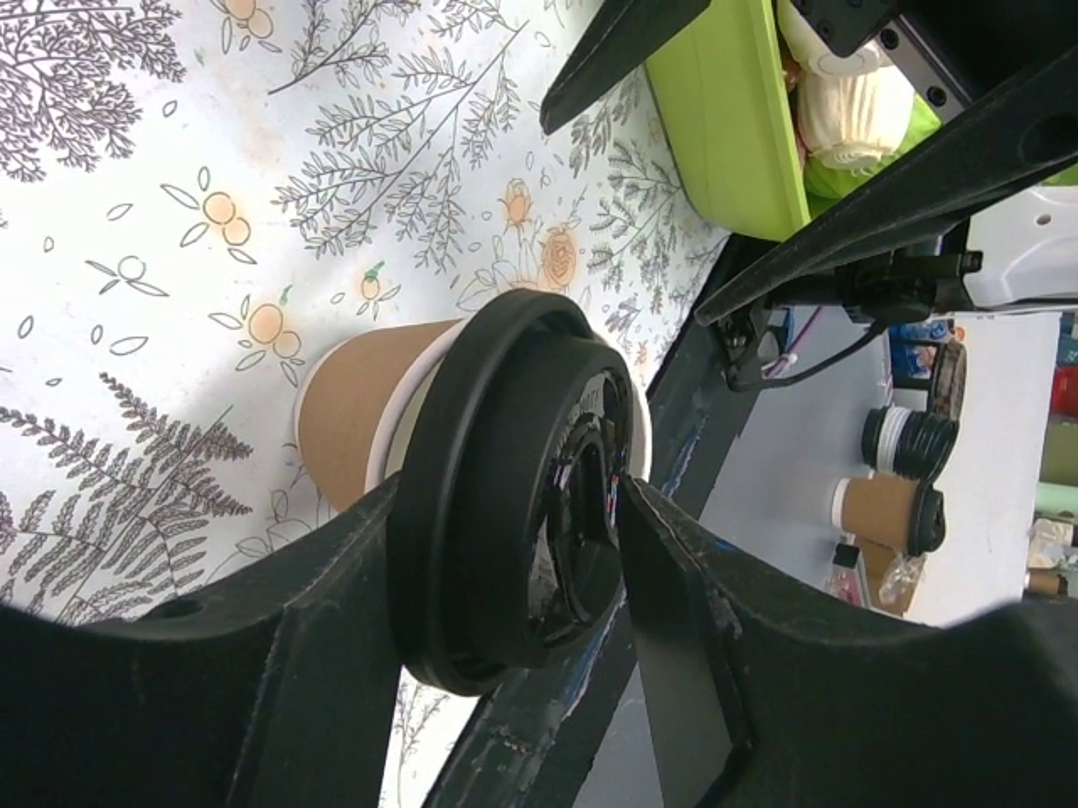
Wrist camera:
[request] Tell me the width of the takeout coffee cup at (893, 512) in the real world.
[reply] Around 0.081 meters
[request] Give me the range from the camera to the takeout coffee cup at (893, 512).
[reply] Around 0.733 meters
